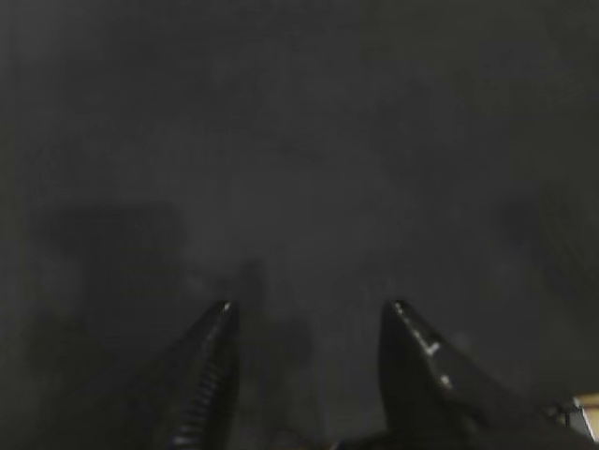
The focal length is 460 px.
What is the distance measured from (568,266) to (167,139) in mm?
256

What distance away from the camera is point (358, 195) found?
285 millimetres

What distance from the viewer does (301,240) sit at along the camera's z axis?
0.27 m

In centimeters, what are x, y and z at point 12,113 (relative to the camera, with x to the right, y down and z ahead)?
(-18.2, -6.0, 29.4)

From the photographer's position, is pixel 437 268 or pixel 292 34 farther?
pixel 292 34

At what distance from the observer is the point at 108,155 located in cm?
28.7

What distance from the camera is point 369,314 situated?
26.0 centimetres

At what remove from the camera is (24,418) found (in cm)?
23.6

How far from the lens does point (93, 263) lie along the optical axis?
0.867 ft

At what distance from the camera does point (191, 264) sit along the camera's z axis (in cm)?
26.6

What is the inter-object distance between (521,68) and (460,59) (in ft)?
0.14

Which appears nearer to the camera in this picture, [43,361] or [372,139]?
[43,361]

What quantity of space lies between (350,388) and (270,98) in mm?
185

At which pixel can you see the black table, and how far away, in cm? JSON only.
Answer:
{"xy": [299, 141], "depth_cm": 29.6}

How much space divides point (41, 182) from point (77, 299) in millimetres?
77

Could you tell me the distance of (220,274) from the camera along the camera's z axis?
26.5 centimetres

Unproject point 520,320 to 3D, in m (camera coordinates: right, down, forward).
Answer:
(0.125, 0.063, 0.263)
